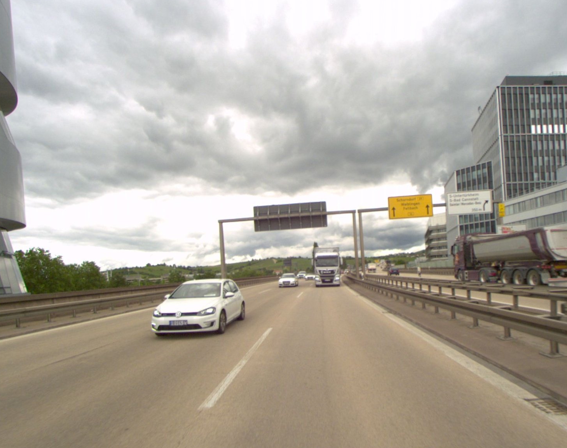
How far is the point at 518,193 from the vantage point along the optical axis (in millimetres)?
69329

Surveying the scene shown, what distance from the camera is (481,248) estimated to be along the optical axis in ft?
72.8

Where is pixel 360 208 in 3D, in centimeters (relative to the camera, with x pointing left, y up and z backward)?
(-834, 150, -3761)

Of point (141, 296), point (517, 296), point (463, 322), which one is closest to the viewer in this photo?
point (517, 296)

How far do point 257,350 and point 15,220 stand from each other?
38801 mm

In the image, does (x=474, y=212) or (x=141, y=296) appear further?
(x=474, y=212)

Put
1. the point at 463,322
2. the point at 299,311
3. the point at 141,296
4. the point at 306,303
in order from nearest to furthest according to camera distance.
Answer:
the point at 463,322 < the point at 299,311 < the point at 306,303 < the point at 141,296

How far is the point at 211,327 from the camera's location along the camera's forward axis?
28.2 ft

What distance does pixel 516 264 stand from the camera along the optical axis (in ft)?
59.0

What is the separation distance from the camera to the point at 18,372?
6.77 m

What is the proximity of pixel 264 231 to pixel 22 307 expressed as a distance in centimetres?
2733

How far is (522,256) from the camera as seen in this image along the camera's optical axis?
56.4 feet

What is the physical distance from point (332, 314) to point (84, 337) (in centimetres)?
799

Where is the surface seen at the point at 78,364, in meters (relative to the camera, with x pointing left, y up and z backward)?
(4.07, -2.84, -7.08)

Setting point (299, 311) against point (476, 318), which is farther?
point (299, 311)

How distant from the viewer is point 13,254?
3721 cm

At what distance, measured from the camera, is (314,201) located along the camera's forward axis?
39.1 m

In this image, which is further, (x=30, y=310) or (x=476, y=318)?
(x=30, y=310)

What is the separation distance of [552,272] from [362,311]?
29.8 feet

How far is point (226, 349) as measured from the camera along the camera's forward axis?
773cm

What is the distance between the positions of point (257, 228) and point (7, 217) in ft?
76.2

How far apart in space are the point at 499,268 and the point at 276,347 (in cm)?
1691

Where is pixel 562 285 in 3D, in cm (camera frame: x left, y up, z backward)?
(-1193, -256, -1402)
